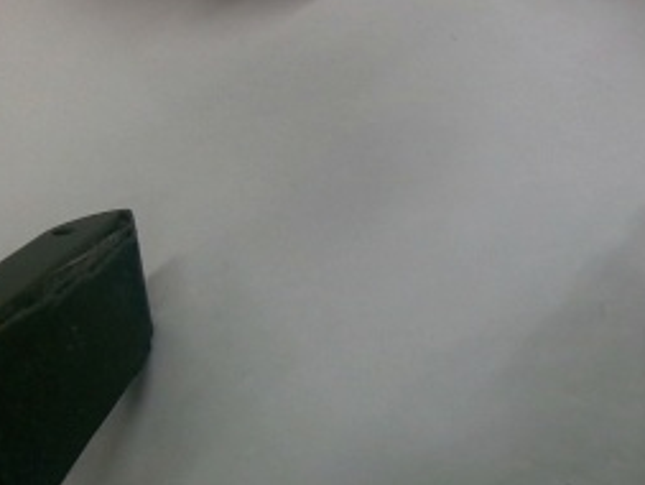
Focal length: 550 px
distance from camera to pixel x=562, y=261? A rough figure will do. ~4 inches
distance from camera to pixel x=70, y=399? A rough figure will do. ~3 inches
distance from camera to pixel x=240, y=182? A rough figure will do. ~4 inches
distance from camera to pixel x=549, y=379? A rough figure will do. ~4 inches
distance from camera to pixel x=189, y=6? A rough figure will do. ~5 inches
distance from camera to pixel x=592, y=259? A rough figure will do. ~4 inches
